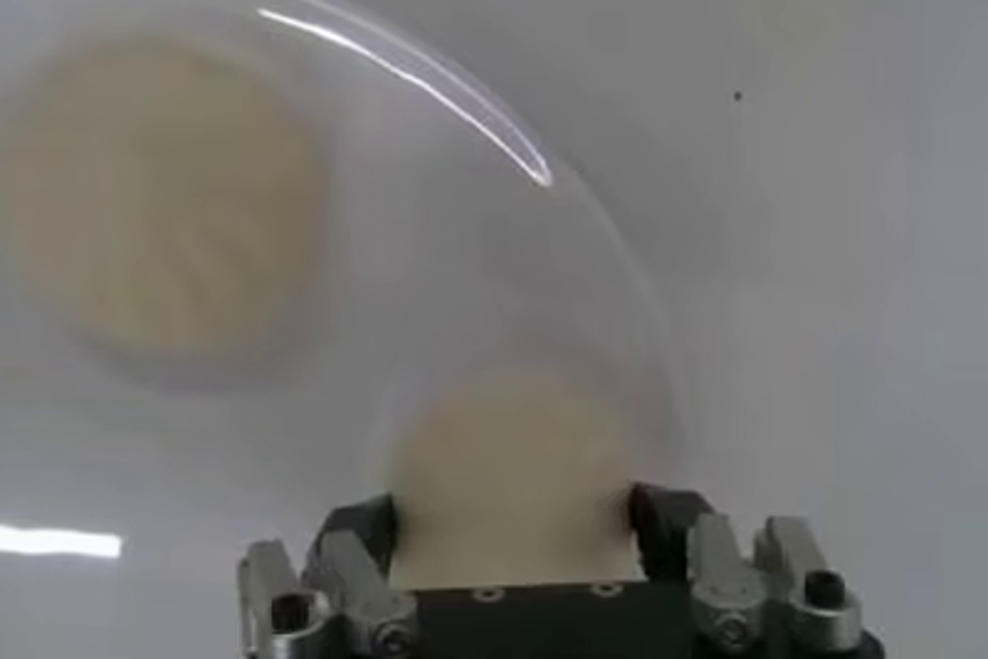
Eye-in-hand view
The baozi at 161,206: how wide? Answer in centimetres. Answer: I'd say 10 centimetres.
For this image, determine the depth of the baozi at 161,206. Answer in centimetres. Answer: Around 24 centimetres.
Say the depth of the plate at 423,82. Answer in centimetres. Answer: It's 24 centimetres away.
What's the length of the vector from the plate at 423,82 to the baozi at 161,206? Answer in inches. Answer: Looks like 3 inches.
